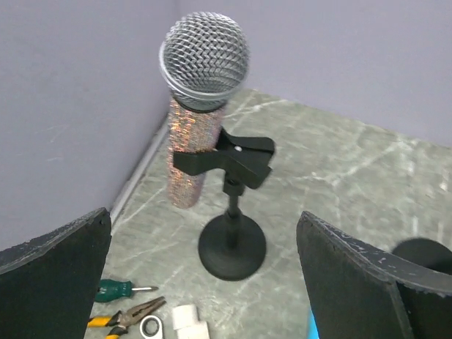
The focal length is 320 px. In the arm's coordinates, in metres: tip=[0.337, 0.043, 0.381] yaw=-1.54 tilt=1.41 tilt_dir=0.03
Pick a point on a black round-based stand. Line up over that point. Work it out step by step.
Black round-based stand: pixel (232, 252)
Spot straight below the gripper: (212, 314)
Gap right in the image ≈ 0.030 m
Gap up in the image ≈ 0.088 m
Image right, in the arm's axes = (cos(yaw), sin(yaw)) = (cos(-1.54), sin(-1.54)) = (0.031, -1.000)
Image up, in the arm's axes = (-sin(yaw), cos(yaw)) = (1.000, 0.031)
Move = gap right * image right + gap up * image up = 0.030 * (0.031, -1.000) + 0.088 * (1.000, 0.031) = (0.089, -0.027) m
Target = tip + move = (0.337, 0.043) + (0.089, -0.027) = (0.426, 0.016) m
Length of the move = sqrt(0.089^2 + (-0.027)^2) = 0.093 m
Lined up already (within 0.02 m)? 0.093 >= 0.02, so no
